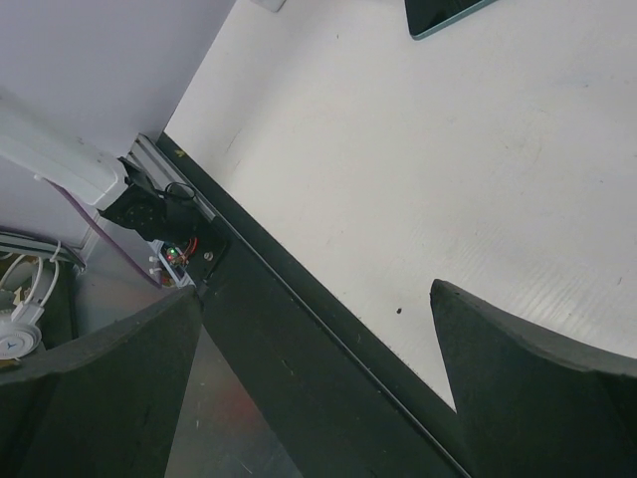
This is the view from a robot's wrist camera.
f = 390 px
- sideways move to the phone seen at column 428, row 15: right: 12.6 cm
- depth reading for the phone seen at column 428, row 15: 44.3 cm
